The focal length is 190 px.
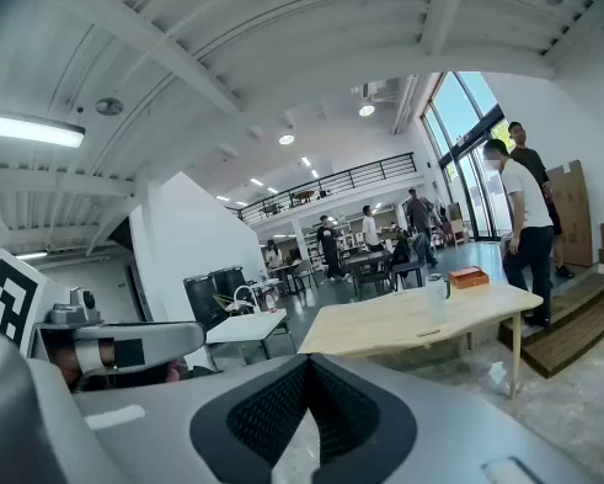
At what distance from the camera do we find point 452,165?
4.175 m

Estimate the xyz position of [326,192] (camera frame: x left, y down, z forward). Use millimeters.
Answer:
(-924, -1898, 7040)

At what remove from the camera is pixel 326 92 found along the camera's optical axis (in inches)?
57.23

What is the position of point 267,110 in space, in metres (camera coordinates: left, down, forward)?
(0.331, -1.233, 1.574)

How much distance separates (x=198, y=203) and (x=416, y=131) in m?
6.649

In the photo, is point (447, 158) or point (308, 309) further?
point (447, 158)

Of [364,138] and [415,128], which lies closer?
[415,128]

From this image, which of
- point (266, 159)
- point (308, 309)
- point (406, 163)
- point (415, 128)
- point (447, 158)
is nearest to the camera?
point (308, 309)

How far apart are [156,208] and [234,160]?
6.145 meters

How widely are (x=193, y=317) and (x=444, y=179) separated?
6.905 m

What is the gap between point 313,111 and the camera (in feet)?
19.661

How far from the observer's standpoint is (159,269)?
1.891 m

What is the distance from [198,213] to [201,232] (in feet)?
1.307

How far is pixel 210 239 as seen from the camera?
3637 mm

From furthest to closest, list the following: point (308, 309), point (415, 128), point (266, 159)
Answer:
1. point (266, 159)
2. point (415, 128)
3. point (308, 309)

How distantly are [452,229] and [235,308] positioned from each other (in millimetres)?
5498

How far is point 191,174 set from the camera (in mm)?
7269

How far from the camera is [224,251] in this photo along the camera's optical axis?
398.8cm

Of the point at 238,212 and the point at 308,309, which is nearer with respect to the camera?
the point at 308,309

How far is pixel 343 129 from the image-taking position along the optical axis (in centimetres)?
641.1

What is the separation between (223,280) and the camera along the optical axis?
10.357ft

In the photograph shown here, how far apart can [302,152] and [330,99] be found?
2.139m

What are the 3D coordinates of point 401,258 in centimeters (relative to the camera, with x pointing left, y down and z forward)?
(-154.3, 22.4, 264.3)
